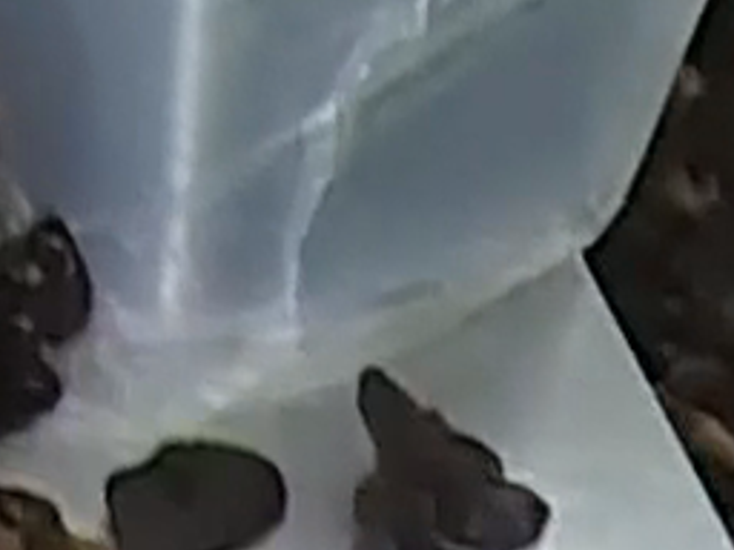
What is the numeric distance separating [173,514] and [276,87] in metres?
0.09

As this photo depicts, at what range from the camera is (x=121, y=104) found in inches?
15.12

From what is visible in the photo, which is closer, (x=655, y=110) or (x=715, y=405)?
(x=655, y=110)

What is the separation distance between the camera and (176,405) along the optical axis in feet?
1.41

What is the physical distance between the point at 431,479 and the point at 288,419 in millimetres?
41

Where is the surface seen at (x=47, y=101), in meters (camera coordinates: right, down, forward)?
(-0.059, -0.032, 0.394)

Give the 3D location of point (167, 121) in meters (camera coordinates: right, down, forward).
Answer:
(-0.036, -0.028, 0.385)

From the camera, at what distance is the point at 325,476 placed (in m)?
0.45

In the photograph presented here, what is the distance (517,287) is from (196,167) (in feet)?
0.31

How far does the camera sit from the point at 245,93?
1.249ft

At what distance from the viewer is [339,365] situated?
1.482 feet

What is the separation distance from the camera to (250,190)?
1.315 ft

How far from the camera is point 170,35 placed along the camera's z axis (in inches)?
14.52

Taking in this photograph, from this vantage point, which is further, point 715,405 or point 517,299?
point 715,405

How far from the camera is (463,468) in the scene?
1.378 ft

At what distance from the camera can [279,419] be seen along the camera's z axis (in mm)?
440

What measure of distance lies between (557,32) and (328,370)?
87 millimetres

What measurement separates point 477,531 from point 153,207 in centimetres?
8.8

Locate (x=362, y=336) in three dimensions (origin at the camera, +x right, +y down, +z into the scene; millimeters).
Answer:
(-1, 13, 450)

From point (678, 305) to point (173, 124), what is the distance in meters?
0.42
